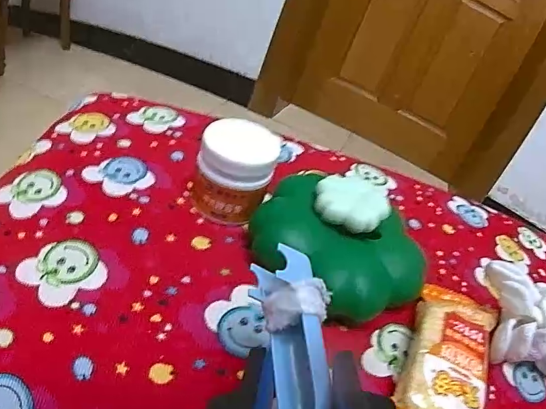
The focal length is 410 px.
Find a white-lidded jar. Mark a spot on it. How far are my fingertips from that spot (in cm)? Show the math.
Where the fingertips would meet: at (306, 363), depth ≈ 13.1 cm
White-lidded jar: at (239, 151), depth ≈ 19.0 cm
Forward = object depth - fingertip depth = 19.0 - 13.1 = 5.9 cm
Right of the fingertips ≈ -3.2 cm
Down from the fingertips ≈ -8.5 cm
Straight-line distance = √(forward² + right² + down²) = √(5.9² + (-3.2)² + (-8.5)²) = 10.8 cm
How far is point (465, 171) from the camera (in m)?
1.52
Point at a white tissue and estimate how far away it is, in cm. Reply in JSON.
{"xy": [538, 328], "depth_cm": 19.2}
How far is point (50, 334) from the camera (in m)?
0.13
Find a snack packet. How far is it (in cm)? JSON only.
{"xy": [442, 388], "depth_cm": 15.5}
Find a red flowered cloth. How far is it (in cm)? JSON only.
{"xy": [62, 325], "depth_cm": 13.7}
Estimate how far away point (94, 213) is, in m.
0.18
